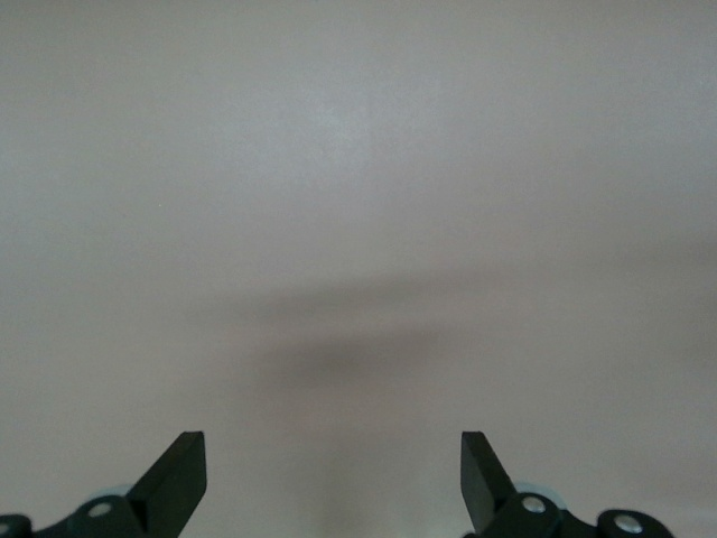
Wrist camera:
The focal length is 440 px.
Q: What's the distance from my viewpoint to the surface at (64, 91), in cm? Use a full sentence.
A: The distance between the lens and the surface at (64, 91) is 50.9 centimeters.
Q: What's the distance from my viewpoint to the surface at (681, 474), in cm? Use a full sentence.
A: The distance between the lens and the surface at (681, 474) is 62.7 centimeters.
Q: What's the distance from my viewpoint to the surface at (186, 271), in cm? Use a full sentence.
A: The distance between the lens and the surface at (186, 271) is 55.2 centimeters.
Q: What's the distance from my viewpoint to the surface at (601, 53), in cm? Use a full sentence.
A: The distance between the lens and the surface at (601, 53) is 51.7 centimeters.
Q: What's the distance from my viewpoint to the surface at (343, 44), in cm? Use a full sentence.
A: The distance between the lens and the surface at (343, 44) is 50.8 centimeters.
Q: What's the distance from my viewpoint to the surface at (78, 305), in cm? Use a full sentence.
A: The distance between the lens and the surface at (78, 305) is 55.6 centimeters.
